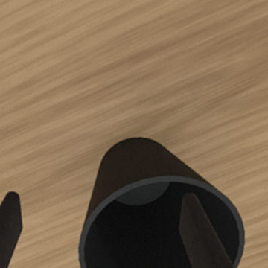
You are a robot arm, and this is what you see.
sensor-to-cup located at x=150, y=210 distance	10 inches
true distance the spot at pixel x=171, y=187 to the spot at pixel x=201, y=193	2 inches
depth order the spot at pixel x=201, y=193 vs the spot at pixel x=229, y=182 - farther	the spot at pixel x=229, y=182
distance from camera to the spot at pixel x=248, y=231	11 inches
the spot at pixel x=30, y=115 distance from viewpoint	9 inches
foreground pick, the spot at pixel x=126, y=243 vs the spot at pixel x=263, y=186	the spot at pixel x=126, y=243
d(the spot at pixel x=263, y=186, the cup located at x=150, y=210)	4 inches
